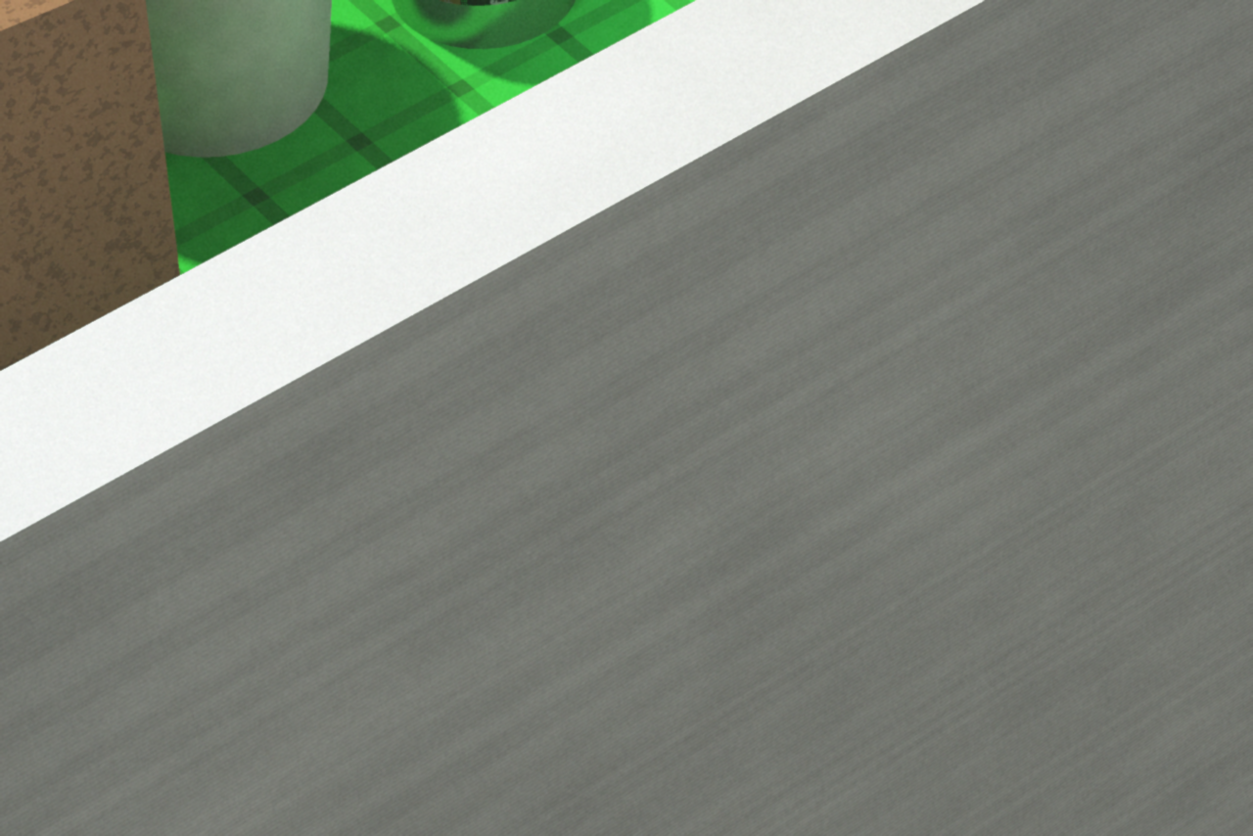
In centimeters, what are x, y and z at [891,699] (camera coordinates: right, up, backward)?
(3.3, -3.5, -61.2)

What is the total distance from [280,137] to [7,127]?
0.694ft

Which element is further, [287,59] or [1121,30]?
[287,59]

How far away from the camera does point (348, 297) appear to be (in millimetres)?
508

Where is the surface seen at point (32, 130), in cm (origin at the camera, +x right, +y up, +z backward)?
(-12.7, 6.2, -105.1)

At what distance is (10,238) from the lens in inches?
42.03

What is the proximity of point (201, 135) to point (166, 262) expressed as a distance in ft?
0.485

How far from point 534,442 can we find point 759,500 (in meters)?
0.043

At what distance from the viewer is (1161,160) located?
58.0cm

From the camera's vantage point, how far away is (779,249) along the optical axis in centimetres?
54.1

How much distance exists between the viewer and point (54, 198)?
1.067 meters

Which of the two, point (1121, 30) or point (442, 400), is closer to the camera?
point (442, 400)

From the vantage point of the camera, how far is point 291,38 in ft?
4.030

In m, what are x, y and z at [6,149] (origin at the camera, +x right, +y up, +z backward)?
(-0.133, 0.058, -1.050)

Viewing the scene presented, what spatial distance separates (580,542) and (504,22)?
0.730m

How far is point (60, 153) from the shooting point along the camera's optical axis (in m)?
1.060

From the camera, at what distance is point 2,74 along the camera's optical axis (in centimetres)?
103.6

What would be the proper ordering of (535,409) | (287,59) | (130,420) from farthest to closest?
1. (287,59)
2. (535,409)
3. (130,420)

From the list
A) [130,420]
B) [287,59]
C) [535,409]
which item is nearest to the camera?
[130,420]

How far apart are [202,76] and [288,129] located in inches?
1.42

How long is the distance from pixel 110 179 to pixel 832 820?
0.485 m

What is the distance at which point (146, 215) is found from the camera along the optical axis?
1.087 metres

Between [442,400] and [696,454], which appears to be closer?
[442,400]
